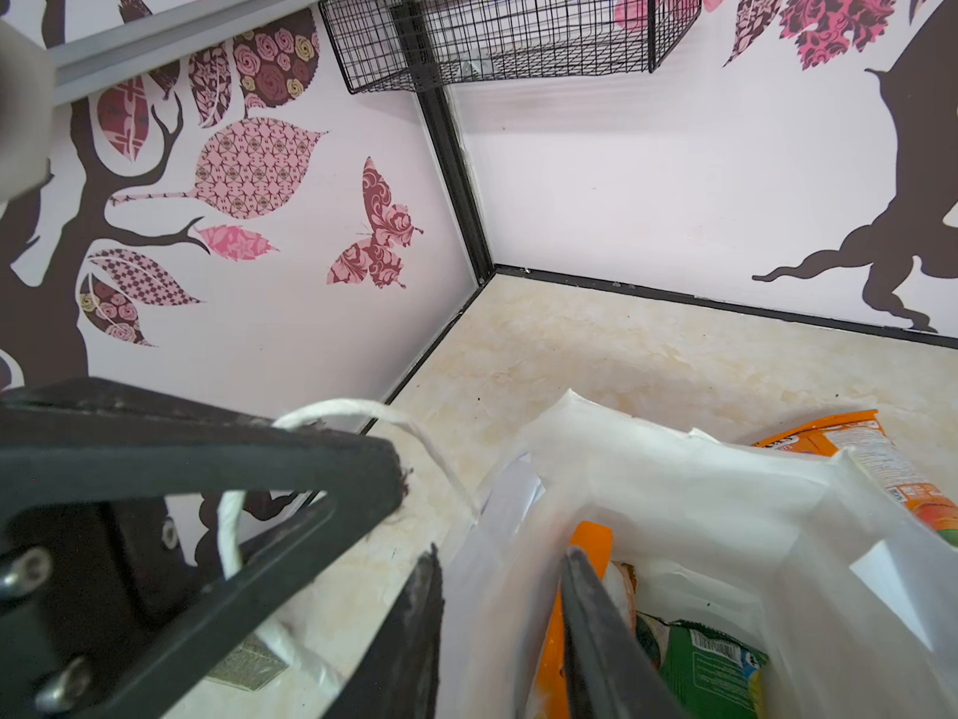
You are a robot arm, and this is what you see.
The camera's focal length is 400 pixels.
What distance separates the green packet from the camera, in millimeters?
Answer:
290
Across and up/down, how far is the green packet from where the TCP is pointing, in millimeters? Use signs: + is right and down.
Answer:
(154, 240)
